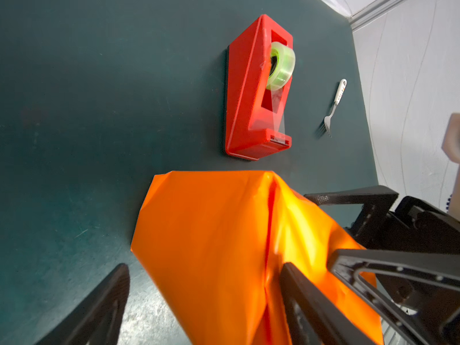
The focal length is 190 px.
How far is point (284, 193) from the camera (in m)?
0.100
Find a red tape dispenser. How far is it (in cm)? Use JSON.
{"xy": [261, 55], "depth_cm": 22.1}
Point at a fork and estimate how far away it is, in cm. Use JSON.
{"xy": [343, 82], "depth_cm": 45.9}
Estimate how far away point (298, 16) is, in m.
0.398
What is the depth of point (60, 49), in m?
0.171
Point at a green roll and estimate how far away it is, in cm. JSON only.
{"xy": [282, 55], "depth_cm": 21.4}
